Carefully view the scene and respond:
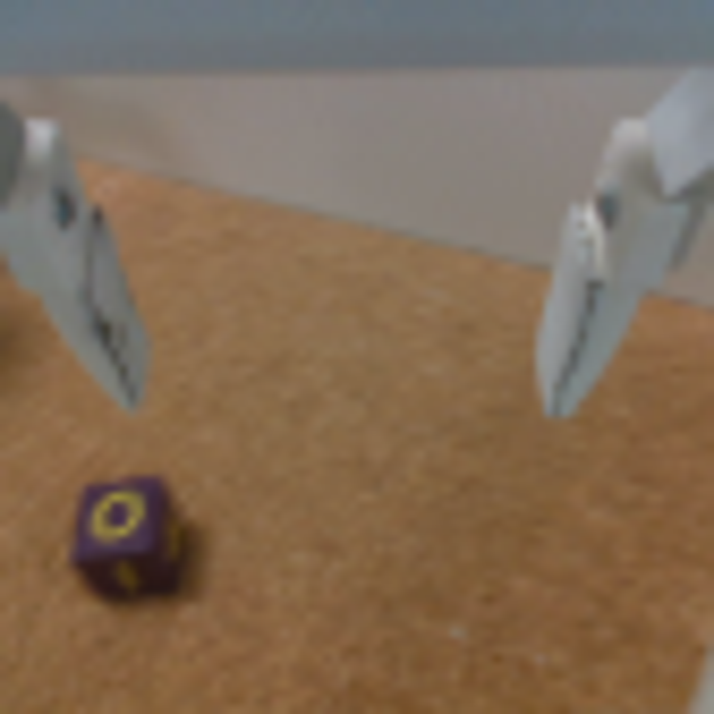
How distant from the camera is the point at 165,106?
525mm

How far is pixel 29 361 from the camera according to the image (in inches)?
18.27

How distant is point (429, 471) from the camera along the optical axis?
15.16 inches

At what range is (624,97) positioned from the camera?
44.8 centimetres

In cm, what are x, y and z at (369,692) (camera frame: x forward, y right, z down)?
(32.5, 0.1, 12.1)

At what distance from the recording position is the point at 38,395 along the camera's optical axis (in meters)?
0.448

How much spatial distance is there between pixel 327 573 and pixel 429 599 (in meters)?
0.043

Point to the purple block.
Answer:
(123, 522)

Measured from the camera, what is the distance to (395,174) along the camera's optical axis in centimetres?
49.2

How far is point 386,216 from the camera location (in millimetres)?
497

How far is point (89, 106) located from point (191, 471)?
258mm

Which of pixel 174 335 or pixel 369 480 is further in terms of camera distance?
pixel 174 335

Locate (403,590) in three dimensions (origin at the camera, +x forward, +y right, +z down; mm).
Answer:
(350, 15, 91)

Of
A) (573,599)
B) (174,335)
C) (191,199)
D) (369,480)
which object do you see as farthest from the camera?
(191,199)

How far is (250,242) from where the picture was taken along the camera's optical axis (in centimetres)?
50.2

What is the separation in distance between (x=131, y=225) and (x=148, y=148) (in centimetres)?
5.0

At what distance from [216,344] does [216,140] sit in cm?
13.8
